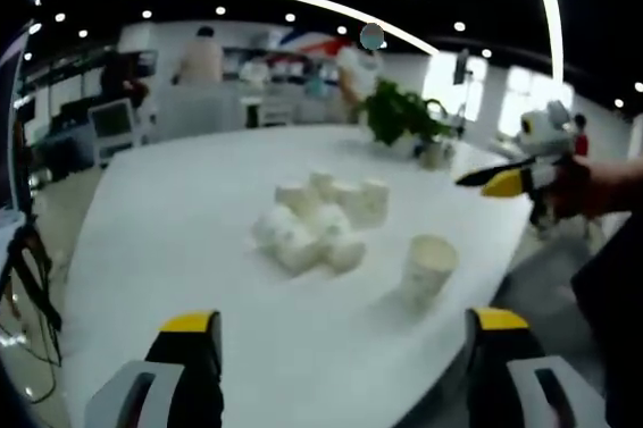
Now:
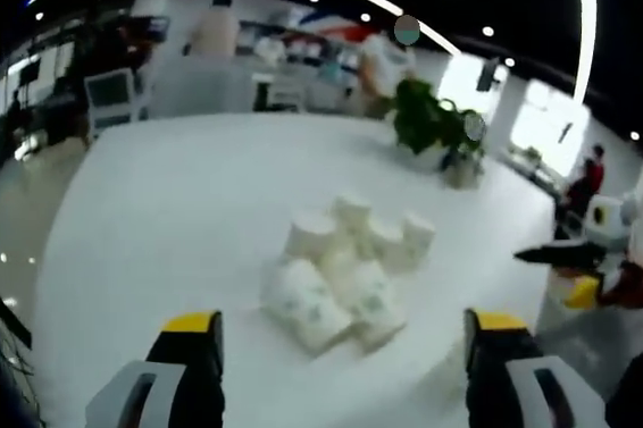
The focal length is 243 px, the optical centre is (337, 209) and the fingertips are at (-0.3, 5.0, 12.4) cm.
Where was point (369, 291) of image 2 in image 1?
[333, 223]
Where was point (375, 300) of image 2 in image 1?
[338, 228]
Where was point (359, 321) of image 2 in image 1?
[325, 244]
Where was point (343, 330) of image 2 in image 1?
[312, 247]
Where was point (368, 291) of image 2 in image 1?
[332, 223]
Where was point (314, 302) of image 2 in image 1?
[289, 229]
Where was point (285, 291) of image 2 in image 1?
[268, 225]
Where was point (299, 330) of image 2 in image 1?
[278, 253]
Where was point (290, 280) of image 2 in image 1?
[271, 218]
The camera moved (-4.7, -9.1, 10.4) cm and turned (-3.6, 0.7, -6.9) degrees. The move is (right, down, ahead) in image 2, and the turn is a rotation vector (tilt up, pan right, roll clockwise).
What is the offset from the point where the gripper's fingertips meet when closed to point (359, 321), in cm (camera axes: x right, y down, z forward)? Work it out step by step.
Match in image 1: (325, 244)
Lens distortion: too large to triangulate
Depth: about 23.3 cm
Right of the camera: about 2.3 cm
Down from the camera: about 11.7 cm
From the fingertips = (right, down, depth) - fingertips = (2.3, 11.7, 23.3) - (-0.3, 5.0, 12.4) = (2.6, 6.7, 10.9) cm
Between the fingers? no
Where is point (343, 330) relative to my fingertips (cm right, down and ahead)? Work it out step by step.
Match in image 1: (312, 247)
Lens distortion: too large to triangulate
Depth: about 21.5 cm
Right of the camera: about 0.6 cm
Down from the camera: about 11.8 cm
From the fingertips = (right, down, depth) - fingertips = (0.6, 11.8, 21.5) - (-0.3, 5.0, 12.4) = (0.9, 6.8, 9.1) cm
Between the fingers? no
